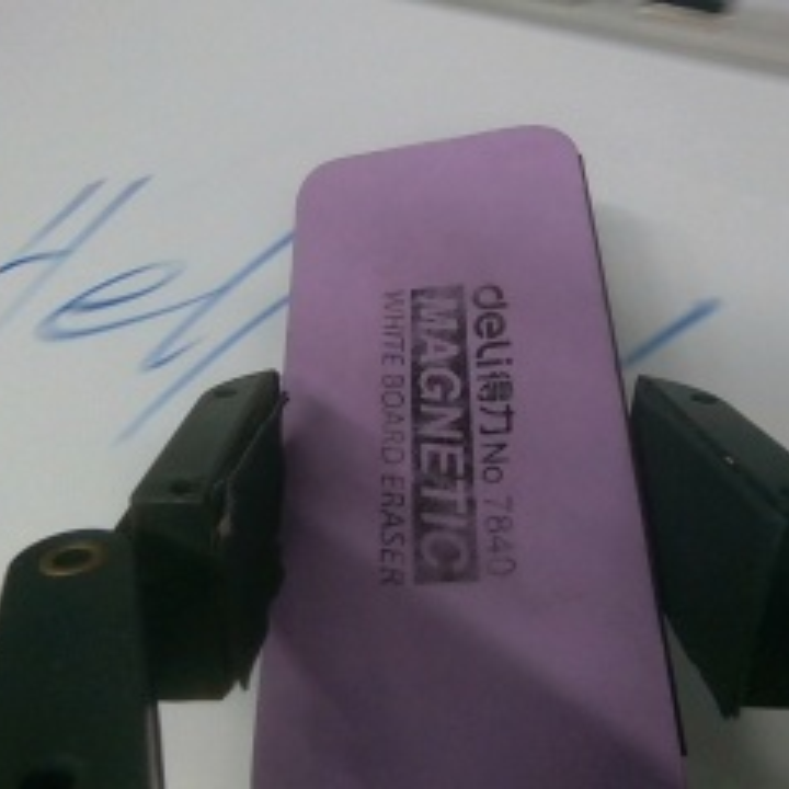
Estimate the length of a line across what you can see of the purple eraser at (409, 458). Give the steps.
True span ≈ 4.2 cm
Endpoints: (287, 458), (629, 458)
Span in pixels = 629 − 287 = 342 px
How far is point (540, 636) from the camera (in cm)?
7.7
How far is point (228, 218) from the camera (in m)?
0.17
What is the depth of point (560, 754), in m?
0.07
